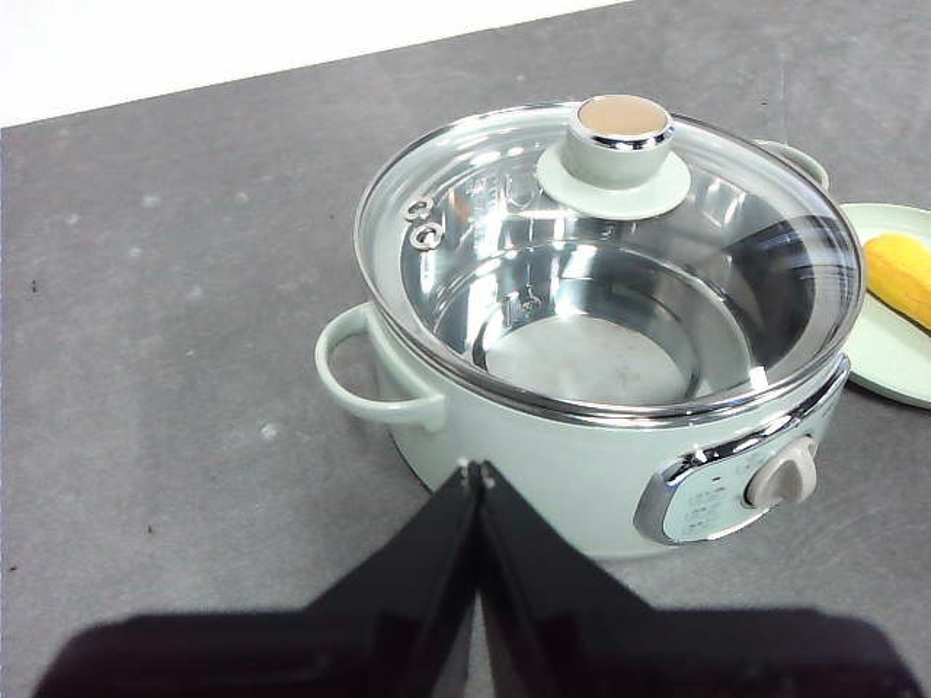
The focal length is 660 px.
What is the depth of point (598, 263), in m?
0.402
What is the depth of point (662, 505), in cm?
28.5
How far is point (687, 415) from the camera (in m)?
0.253
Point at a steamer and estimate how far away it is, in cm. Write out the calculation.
Position in the image: (582, 482)
Edge pixels: (354, 247), (839, 395)
Apparent size = √((839 − 354)² + (395 − 247)²) = 507 px
True size ≈ 22.5 cm
Distance = focal length × true size ÷ apparent size = 660 × 22.5 ÷ 507 = 29.3 cm
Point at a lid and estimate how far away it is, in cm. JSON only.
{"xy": [611, 278], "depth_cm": 40.9}
